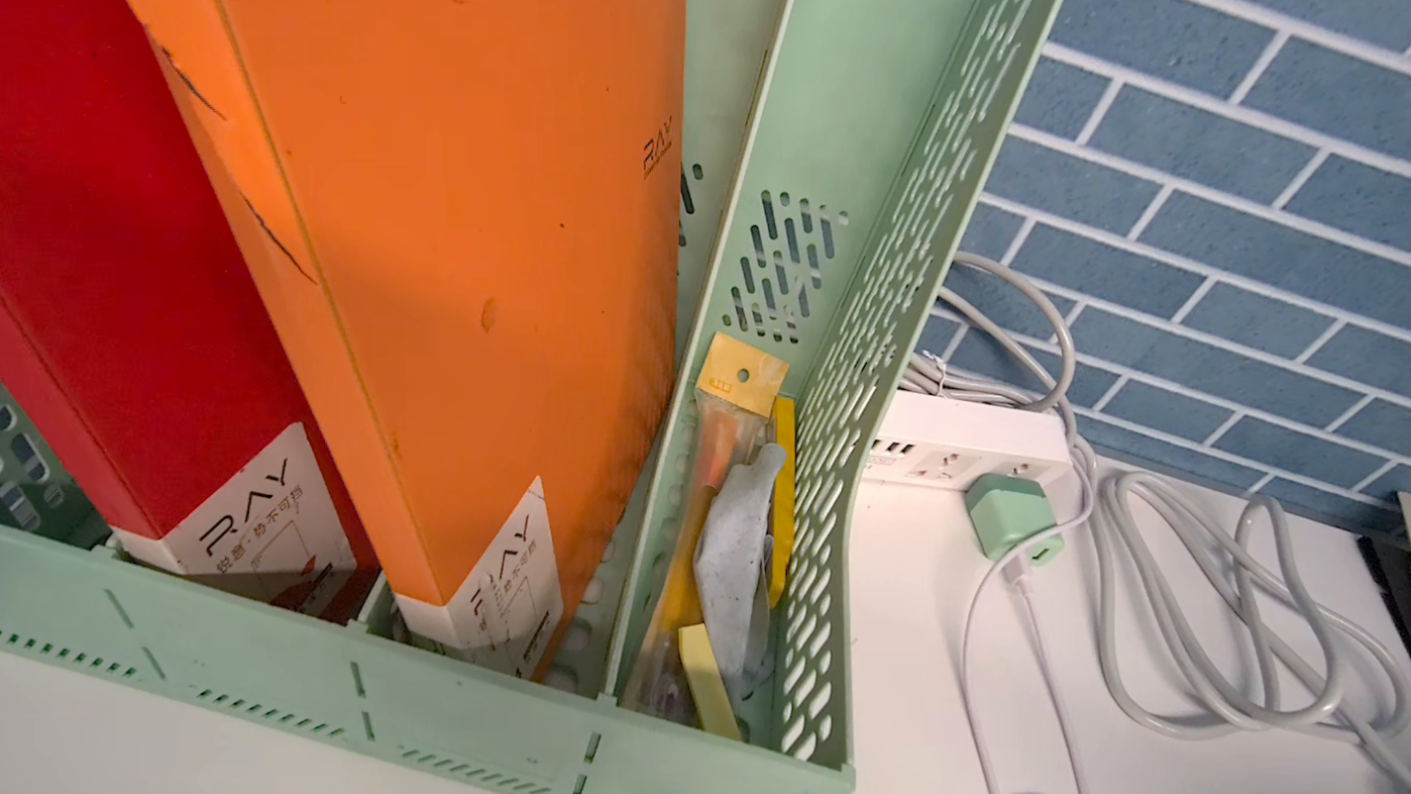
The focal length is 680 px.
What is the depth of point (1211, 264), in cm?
43.4
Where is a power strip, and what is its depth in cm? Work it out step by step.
Position in the image: (943, 443)
Opposite edges: (964, 490), (975, 403)
Span in pixels = sqrt((975 - 964)**2 + (490 - 403)**2) = 88 px
Physical span ~ 5.6 cm
Depth = focal length * physical span / span in pixels = 680 * 5.6 / 88 = 43.3 cm
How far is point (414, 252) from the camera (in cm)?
16.6
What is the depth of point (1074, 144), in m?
0.406
